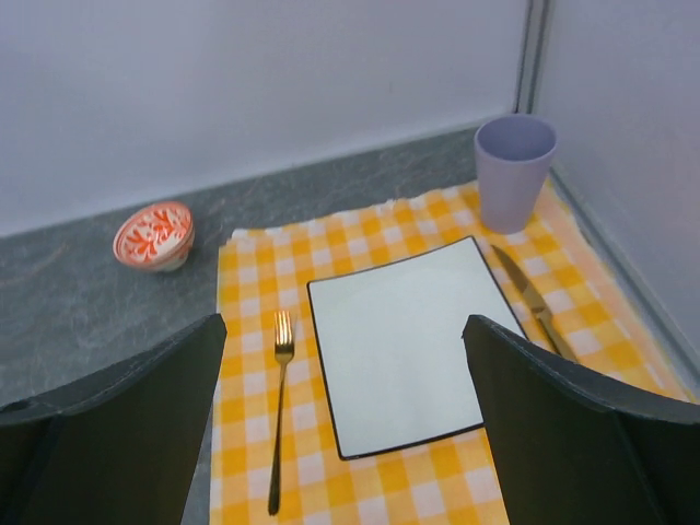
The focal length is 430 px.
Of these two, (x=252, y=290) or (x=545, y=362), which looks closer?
(x=545, y=362)

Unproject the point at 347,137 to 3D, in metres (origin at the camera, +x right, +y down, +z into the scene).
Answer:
(-0.001, -0.211, 0.715)

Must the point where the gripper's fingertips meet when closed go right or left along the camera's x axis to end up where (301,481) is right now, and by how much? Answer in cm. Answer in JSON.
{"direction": "left", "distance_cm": 4.2}

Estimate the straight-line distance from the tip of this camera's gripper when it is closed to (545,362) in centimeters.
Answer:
7.0

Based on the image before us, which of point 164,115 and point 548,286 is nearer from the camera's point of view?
point 548,286

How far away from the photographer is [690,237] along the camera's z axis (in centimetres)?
41.5

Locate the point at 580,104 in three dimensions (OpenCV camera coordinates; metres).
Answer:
(0.304, -0.208, 0.555)

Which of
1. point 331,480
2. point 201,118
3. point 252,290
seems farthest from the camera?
point 201,118

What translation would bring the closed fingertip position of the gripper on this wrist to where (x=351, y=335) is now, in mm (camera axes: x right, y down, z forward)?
(6, 59, 329)

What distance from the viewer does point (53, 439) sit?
0.06 m

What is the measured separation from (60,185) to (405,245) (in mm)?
588

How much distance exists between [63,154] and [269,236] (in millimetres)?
369

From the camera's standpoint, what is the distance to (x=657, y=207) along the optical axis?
0.45m

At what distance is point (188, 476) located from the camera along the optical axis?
0.383ft

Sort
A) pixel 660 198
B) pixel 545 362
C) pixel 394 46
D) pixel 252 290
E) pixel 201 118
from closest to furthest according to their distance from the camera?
pixel 545 362 < pixel 660 198 < pixel 252 290 < pixel 394 46 < pixel 201 118

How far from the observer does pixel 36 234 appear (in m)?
0.73

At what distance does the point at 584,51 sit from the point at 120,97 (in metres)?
0.63

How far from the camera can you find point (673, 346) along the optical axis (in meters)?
0.43

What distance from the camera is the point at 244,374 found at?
483 mm

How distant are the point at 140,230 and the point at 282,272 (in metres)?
0.23

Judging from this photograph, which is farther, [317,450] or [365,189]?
[365,189]

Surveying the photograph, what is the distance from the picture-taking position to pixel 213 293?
575 mm

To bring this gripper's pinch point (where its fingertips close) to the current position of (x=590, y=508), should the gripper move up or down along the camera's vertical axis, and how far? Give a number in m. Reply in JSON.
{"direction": "down", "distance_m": 0.022}

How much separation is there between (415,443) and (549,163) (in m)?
0.32

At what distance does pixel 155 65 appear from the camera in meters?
0.59

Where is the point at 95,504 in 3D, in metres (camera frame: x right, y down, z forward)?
(-0.044, 0.042, 0.074)

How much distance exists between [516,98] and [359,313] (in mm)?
471
